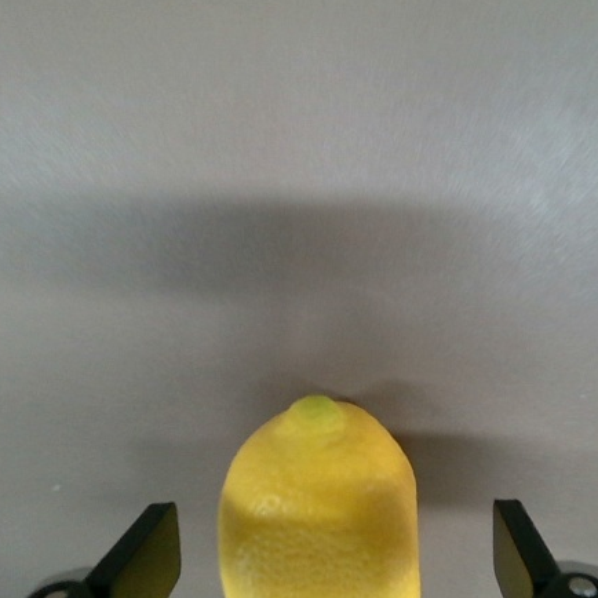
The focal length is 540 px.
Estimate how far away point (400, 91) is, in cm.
16.5
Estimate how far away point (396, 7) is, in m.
0.161
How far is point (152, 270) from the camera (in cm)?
18.3
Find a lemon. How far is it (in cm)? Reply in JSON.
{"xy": [317, 514], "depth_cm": 14.1}
